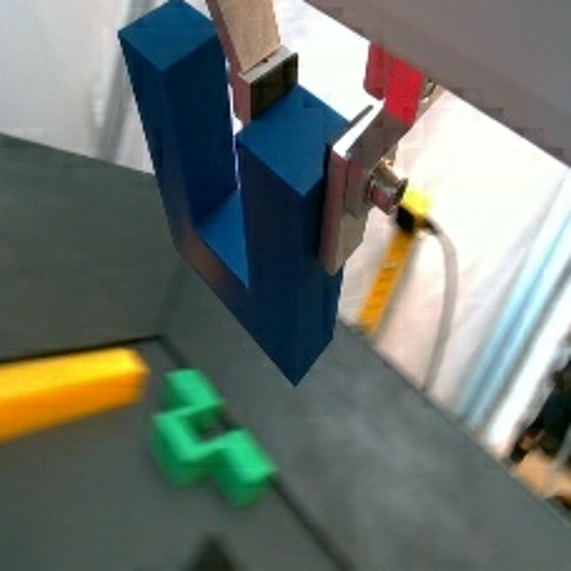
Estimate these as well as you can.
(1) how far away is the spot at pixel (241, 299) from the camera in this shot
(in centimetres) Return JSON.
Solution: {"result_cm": 19.1}
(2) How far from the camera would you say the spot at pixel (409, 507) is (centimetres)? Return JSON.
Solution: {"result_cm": 47.3}
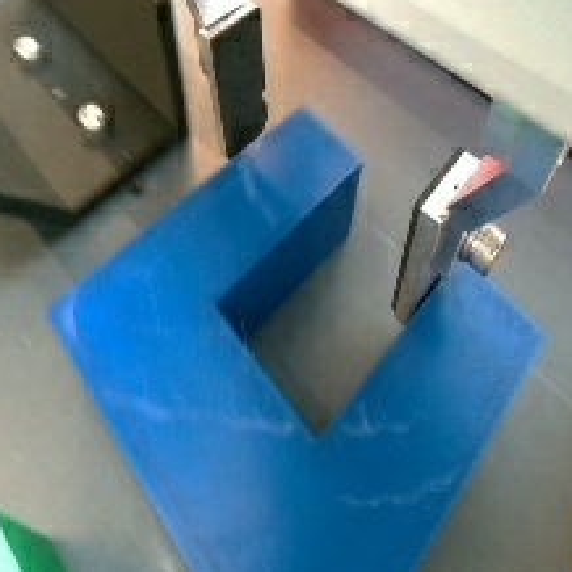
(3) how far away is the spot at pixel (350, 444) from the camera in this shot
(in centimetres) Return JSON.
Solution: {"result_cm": 10.1}
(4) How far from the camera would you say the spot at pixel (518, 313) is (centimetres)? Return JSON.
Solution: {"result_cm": 12.7}
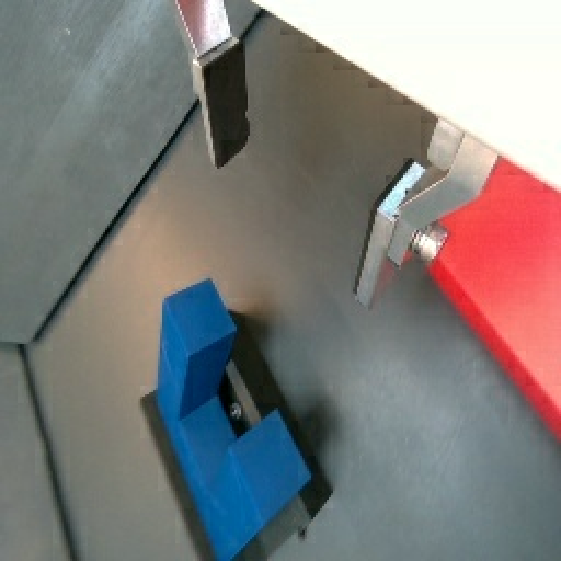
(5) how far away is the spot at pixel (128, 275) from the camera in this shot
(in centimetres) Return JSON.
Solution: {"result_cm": 33.0}
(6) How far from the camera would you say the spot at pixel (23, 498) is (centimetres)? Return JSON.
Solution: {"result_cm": 31.7}
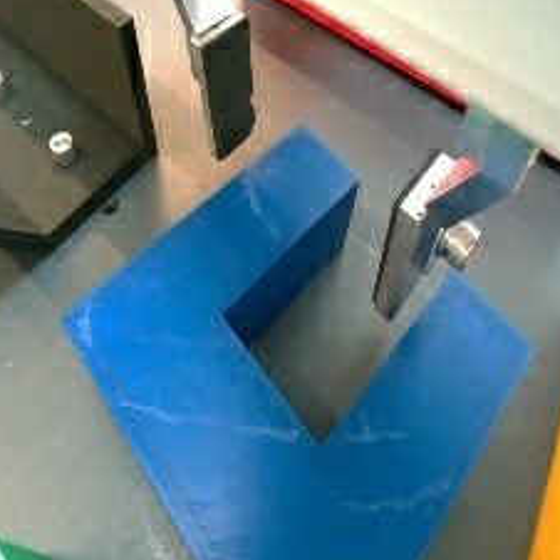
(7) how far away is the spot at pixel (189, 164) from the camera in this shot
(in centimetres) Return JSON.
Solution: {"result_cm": 18.1}
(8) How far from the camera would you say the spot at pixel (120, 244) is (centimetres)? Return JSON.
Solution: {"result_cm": 15.9}
